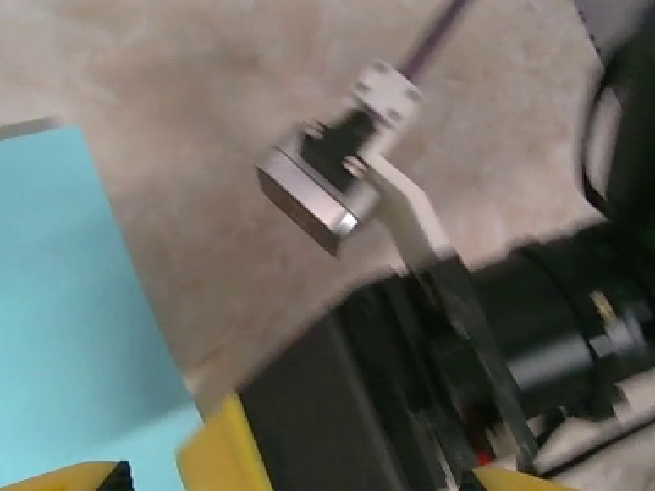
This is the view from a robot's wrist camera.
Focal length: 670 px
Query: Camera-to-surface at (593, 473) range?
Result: About 42.0cm.
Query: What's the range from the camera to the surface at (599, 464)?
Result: About 42.7cm.
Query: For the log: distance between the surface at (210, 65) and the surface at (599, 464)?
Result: About 33.9cm.
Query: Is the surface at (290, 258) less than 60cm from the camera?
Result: Yep.
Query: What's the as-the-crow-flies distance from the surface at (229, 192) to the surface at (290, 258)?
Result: About 4.2cm.
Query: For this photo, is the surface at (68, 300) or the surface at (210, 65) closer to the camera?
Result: The surface at (68, 300).
